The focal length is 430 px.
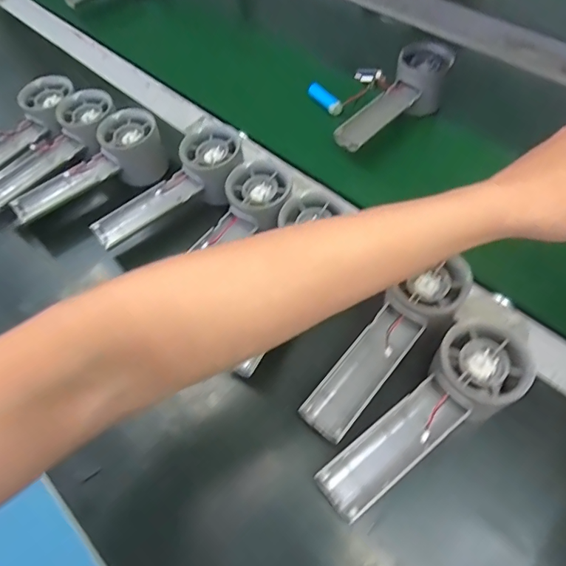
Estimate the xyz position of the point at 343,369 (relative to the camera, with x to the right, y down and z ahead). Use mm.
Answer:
(44, 63, 316)

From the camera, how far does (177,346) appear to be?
206 mm

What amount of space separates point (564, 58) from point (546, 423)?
444 millimetres

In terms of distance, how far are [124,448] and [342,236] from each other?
0.226 metres

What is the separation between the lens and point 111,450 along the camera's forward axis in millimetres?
316

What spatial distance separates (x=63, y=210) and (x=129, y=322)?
30.4 cm

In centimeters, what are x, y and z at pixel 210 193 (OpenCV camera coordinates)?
(-6.9, -8.5, 41.2)

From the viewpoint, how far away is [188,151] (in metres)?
0.409

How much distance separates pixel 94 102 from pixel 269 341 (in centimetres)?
37.4

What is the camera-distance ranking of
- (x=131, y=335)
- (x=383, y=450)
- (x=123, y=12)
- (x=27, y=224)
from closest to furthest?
(x=131, y=335) → (x=383, y=450) → (x=27, y=224) → (x=123, y=12)

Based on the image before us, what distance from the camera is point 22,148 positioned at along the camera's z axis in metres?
0.448

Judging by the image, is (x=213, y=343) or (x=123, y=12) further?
(x=123, y=12)

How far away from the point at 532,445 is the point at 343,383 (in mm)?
143

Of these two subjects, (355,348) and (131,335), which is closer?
(131,335)

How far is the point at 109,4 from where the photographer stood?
65.2 cm

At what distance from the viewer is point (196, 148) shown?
1.356 feet

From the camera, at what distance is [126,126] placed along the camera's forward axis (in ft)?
1.444

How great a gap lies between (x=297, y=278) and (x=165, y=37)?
32.11 inches

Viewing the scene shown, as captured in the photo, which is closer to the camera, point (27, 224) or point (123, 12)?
point (27, 224)

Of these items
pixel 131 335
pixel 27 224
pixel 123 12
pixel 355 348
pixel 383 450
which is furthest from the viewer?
pixel 123 12

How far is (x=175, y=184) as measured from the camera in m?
0.414

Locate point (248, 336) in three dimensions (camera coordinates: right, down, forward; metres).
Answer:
(-0.018, 0.027, 0.220)

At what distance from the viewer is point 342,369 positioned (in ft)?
1.036
